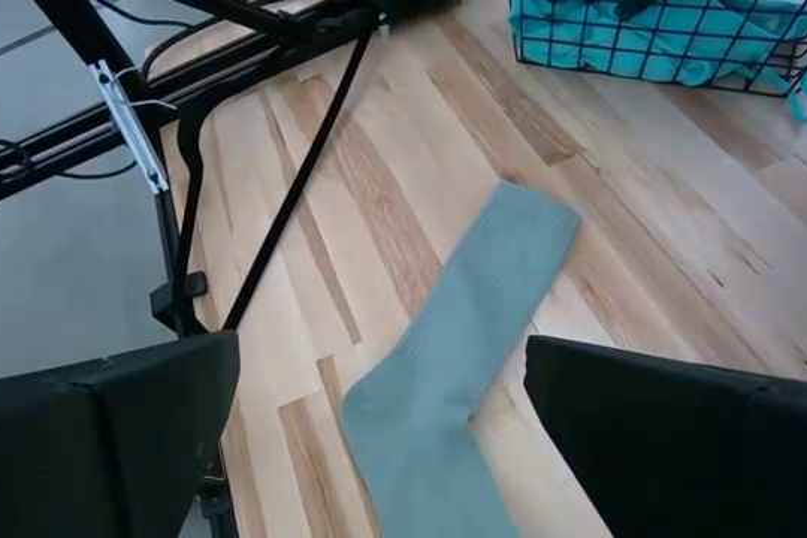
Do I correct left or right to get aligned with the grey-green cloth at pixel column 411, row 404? Right.
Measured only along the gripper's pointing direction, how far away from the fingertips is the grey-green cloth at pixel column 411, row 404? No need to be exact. 22 centimetres.
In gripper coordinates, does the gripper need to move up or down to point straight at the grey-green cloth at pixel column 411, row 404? Down.
